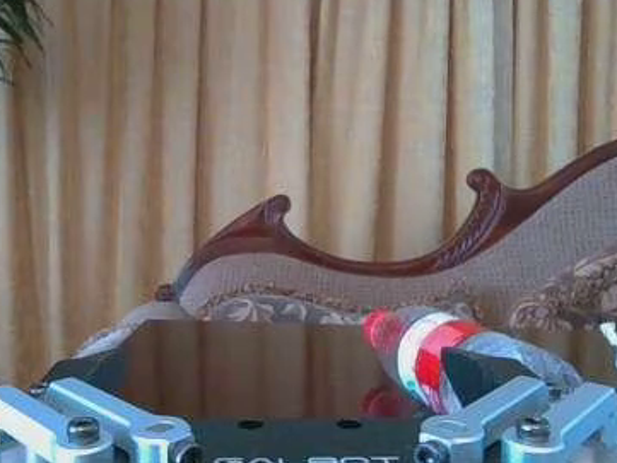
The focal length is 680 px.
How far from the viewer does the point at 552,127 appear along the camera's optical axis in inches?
93.34

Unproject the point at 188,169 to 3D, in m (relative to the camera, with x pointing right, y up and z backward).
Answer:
(-0.415, 0.215, -2.313)

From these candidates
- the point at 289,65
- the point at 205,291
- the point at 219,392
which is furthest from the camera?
the point at 289,65

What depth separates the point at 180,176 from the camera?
232.9cm

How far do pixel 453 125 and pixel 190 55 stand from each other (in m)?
0.945

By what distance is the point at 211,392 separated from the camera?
0.496 m

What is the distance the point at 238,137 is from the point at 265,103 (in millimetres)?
153

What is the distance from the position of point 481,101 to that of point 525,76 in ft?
0.667

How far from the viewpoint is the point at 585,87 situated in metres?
2.383

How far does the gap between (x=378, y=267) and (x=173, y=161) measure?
89.8 cm

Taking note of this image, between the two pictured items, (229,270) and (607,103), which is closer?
(229,270)

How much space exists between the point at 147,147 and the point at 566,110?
1.455 metres

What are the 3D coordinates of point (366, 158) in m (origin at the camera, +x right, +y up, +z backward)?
(0.201, 0.256, -2.345)

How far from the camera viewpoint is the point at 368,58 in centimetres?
232.4

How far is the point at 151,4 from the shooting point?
2283 millimetres

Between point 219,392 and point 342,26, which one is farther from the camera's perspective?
point 342,26

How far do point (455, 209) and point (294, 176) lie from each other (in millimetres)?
559

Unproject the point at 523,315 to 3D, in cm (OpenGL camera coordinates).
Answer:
(49.8, -19.3, -160.8)

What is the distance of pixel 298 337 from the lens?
2.123 feet

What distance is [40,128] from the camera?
2299 mm

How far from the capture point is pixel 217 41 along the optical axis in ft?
7.583

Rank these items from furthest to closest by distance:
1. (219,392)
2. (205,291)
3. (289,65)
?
(289,65)
(205,291)
(219,392)

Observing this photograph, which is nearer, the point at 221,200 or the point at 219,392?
the point at 219,392
